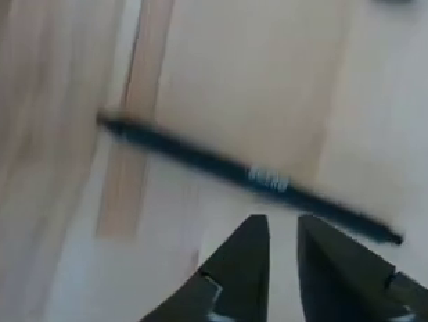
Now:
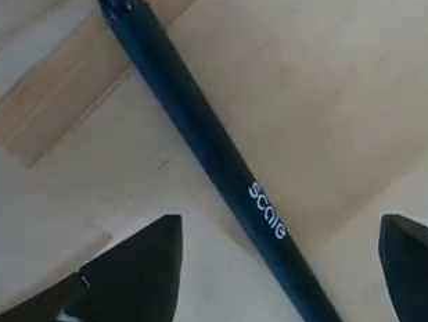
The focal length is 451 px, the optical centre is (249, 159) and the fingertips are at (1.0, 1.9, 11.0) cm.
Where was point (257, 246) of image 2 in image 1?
[280, 199]
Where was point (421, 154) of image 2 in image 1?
[332, 90]
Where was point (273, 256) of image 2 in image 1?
[292, 198]
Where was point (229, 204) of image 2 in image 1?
[250, 189]
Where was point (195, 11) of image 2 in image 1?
[161, 100]
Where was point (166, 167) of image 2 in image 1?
[200, 192]
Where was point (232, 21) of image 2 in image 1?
[183, 91]
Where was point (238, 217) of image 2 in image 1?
[258, 192]
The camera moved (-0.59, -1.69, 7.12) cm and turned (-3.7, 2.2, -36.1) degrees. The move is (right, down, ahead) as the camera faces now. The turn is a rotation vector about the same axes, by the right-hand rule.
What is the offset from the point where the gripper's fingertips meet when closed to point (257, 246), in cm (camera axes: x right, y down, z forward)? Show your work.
Same point in image 1: (280, 199)
Lens distortion: small
With the camera's turn undone = (280, 199) rotated by (3.7, -2.2, 36.1) degrees = (243, 177)
Parallax in y = 177 - 246 = -69 px
Pixels from centre = 177 - 159 = 18 px
Depth = (focal length · move down - pixels from centre · move ahead) / parallax = (451 · (-1.69) - 18 · 7.12) / (-69) = (-762.19 - 128.16) / (-69) = -890.35 / (-69) = 12.9 cm
Right of the camera = (x - centre x) · depth / focal length = (257 - 249) · 12.9 / 451 = 0.2 cm
Down from the camera = (y - centre y) · depth / focal length = (246 - 159) · 12.9 / 451 = 2.5 cm
From the fingertips = (right, down, depth) - fingertips = (0.2, 2.5, 12.9) - (1.0, 1.9, 11.0) = (-0.8, 0.6, 1.9) cm
If I closed now, would that point be between the fingertips? no
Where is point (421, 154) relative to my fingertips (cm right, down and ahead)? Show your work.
Same point in image 1: (332, 90)
Lens distortion: small
With the camera's turn undone = (332, 90) rotated by (3.7, -2.2, 36.1) degrees = (349, 120)
Parallax in x = 349 - 421 = -72 px
Pixels from centre = 349 - 249 = 100 px
Depth = (focal length · move right - pixels from centre · move ahead) / parallax = (451 · (-0.59) - 100 · 7.12) / (-72) = (-266.09 - 712) / (-72) = -978.09 / (-72) = 13.6 cm
Right of the camera = (x - centre x) · depth / focal length = (421 - 249) · 13.6 / 451 = 5.2 cm
Down from the camera = (y - centre y) · depth / focal length = (154 - 159) · 13.6 / 451 = -0.2 cm
From the fingertips = (right, down, depth) - fingertips = (5.2, -0.2, 13.6) - (1.0, 1.9, 11.0) = (4.2, -2.1, 2.6) cm
If I closed now, would that point be between the fingertips? no
